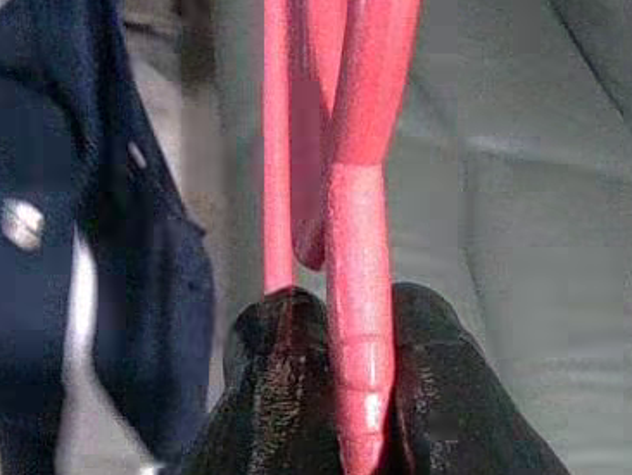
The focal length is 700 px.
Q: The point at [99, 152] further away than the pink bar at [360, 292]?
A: Yes.
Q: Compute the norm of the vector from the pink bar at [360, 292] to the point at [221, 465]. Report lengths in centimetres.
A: Best guess: 2.1 cm.
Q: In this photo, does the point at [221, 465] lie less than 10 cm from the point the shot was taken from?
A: Yes.
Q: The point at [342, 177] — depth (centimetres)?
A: Approximately 7.0 cm.
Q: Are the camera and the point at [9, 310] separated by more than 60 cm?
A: No.
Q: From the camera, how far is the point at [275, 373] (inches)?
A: Around 2.7 in.
